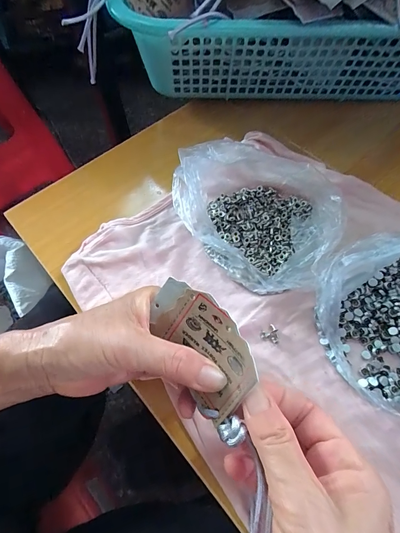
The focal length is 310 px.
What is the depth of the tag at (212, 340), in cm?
19.3
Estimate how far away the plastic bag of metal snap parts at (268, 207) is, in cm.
27.6
